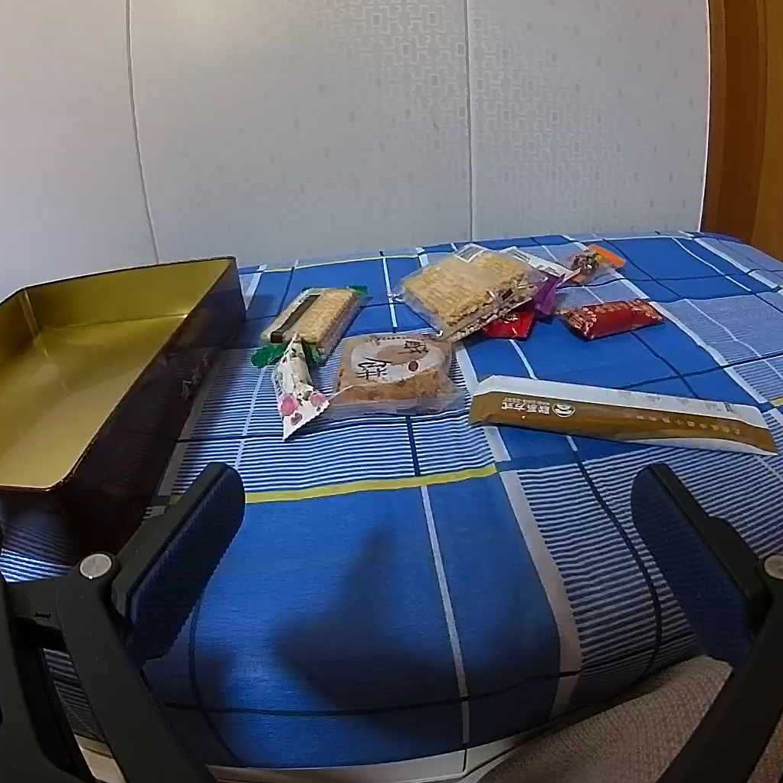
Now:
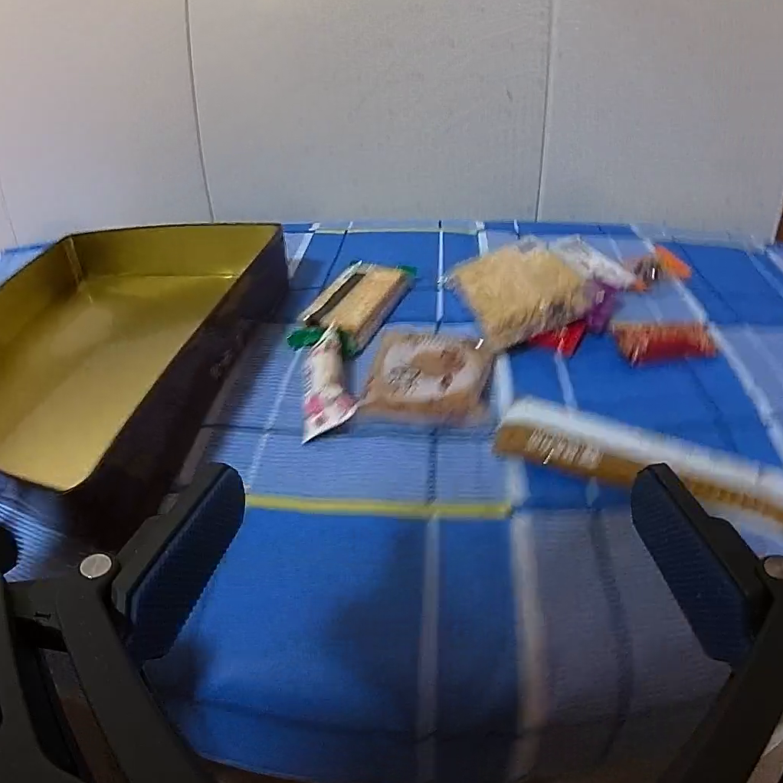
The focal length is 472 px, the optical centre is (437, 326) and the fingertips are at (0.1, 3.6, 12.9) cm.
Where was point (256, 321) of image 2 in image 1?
[217, 348]
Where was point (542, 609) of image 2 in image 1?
[551, 551]
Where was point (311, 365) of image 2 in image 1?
[279, 372]
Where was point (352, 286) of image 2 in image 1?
[308, 306]
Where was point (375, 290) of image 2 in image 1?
[331, 307]
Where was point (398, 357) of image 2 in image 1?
[363, 353]
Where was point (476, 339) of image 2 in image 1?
[435, 333]
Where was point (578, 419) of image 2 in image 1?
[544, 384]
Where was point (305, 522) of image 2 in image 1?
[295, 509]
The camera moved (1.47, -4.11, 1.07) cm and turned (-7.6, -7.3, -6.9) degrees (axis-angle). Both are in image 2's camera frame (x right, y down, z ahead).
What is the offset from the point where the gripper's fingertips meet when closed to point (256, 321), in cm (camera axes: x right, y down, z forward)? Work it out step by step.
In image 1: (217, 348)
Lens distortion: significant, but it mostly cancels in the depth
Corrected for the turn = (217, 348) rotated by (7.6, 7.3, 6.9) degrees = (288, 264)
Shift in y = 264 − 321 = -57 px
Pixels from centre = 264 − 326 = -62 px
Depth = (focal length × move down − pixels from centre × move ahead) ÷ shift = (472 × (-4.11) − (-62) × 1.07) ÷ (-57) = (-1939.92 − (-66.34)) ÷ (-57) = -1873.58 ÷ (-57) = 32.9 cm
Right of the camera ≈ -13.2 cm
Down from the camera ≈ -0.4 cm
Offset = (right, down, depth) − fingertips = (-13.2, -0.4, 32.9) − (0.1, 3.6, 12.9) = (-13.3, -4.0, 20.0) cm
Between the fingers? no
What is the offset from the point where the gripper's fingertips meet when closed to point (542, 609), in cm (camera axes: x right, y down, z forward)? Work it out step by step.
In image 1: (551, 551)
Lens distortion: too large to triangulate
Depth ≈ 16.2 cm
Right of the camera ≈ 4.3 cm
Down from the camera ≈ 11.4 cm
Offset = (right, down, depth) − fingertips = (4.3, 11.4, 16.2) − (0.1, 3.6, 12.9) = (4.2, 7.8, 3.3) cm
Between the fingers? no
